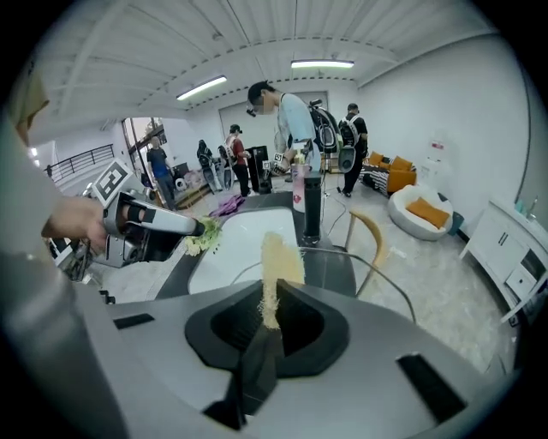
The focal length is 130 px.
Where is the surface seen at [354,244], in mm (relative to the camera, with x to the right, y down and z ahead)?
(913, 290, 1317)

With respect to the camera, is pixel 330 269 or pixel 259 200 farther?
pixel 259 200

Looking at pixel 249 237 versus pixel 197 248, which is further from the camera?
pixel 249 237

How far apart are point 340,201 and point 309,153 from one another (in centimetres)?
162.6

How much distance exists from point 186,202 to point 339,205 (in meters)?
3.740

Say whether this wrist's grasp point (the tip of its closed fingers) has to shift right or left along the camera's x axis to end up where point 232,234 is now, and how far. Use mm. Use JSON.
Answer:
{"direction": "left", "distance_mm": 158}

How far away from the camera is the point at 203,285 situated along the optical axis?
0.298 meters

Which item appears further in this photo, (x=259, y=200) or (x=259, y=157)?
(x=259, y=157)

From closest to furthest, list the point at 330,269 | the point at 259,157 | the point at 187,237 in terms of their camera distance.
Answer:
the point at 330,269 < the point at 187,237 < the point at 259,157

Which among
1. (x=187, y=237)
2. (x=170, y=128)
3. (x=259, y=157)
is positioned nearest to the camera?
(x=187, y=237)

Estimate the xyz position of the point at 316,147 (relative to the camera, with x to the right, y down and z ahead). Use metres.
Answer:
(0.320, -0.547, 0.885)

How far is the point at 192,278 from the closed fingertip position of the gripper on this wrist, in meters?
0.329

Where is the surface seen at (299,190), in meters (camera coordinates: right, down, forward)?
(0.095, -0.107, 0.479)

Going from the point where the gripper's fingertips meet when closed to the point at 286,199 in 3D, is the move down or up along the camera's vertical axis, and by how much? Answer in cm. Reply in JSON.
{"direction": "up", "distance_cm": 15.5}

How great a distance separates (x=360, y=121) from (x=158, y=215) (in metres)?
2.539

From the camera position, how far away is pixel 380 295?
2.595 feet

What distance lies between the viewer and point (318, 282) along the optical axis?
25.8 cm

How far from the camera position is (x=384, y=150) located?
2389 millimetres

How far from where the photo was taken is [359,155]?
184.6cm

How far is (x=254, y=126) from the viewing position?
368.7cm

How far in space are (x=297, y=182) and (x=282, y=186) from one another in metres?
2.991

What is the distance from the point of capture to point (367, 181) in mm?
2502

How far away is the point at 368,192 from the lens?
7.569 ft

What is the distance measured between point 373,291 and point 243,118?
5.079 m

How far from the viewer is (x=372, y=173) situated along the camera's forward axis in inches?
92.31

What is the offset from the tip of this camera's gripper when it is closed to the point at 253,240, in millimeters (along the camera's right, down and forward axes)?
(-68, 23, 348)

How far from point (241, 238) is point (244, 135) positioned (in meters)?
4.536
